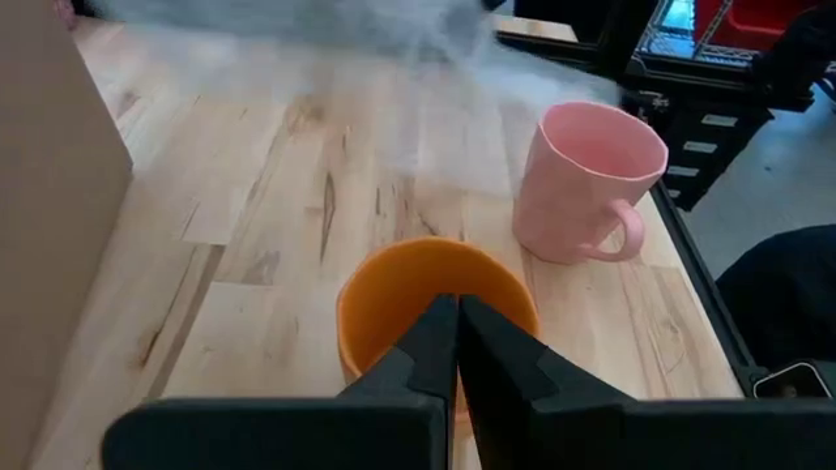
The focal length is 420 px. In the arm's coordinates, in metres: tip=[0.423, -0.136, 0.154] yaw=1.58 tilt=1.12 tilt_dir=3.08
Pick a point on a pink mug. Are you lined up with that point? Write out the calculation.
Pink mug: pixel (581, 184)
Spot straight below the gripper: below the picture
Offset right in the picture ≈ 0.107 m
Offset up in the picture ≈ 0.159 m
Picture right, in the arm's axes = (cos(yaw), sin(yaw)) = (cos(1.58), sin(1.58)) = (-0.009, 1.000)
Picture up, in the arm's axes = (-sin(yaw), cos(yaw)) = (-1.000, -0.009)
Move = offset right × picture right + offset up × picture up = 0.107 × (-0.009, 1.000) + 0.159 × (-1.000, -0.009) = (-0.160, 0.106) m
New position = tip + move = (0.423, -0.136) + (-0.160, 0.106) = (0.263, -0.030) m
Distance to move = √((-0.160)² + 0.106²) = 0.192 m
Lined up (within 0.02 m)? 0.192 ≥ 0.02, so no
